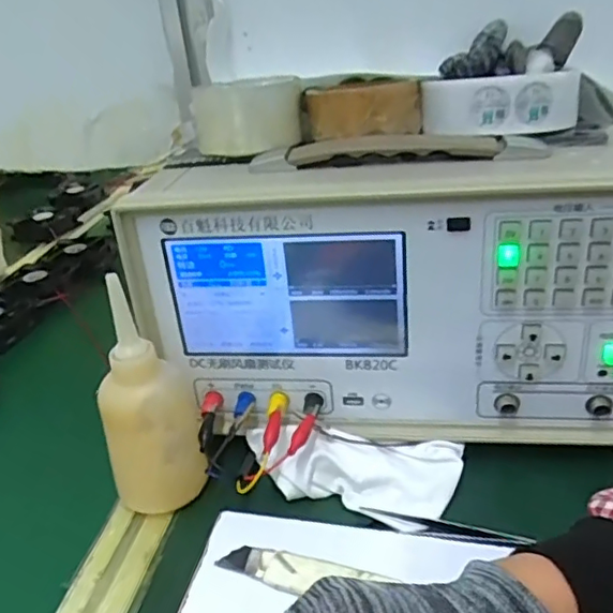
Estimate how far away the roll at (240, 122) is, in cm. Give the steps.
Opposite edges: (190, 109), (300, 110)
Actual size: about 8.4 cm
Size in the image = sqrt((300 - 190)^2 + (110 - 109)^2) = 110 px
Focal length: about 620 px
Depth = focal length * actual size / size in the image = 620 * 8.4 / 110 = 47.3 cm
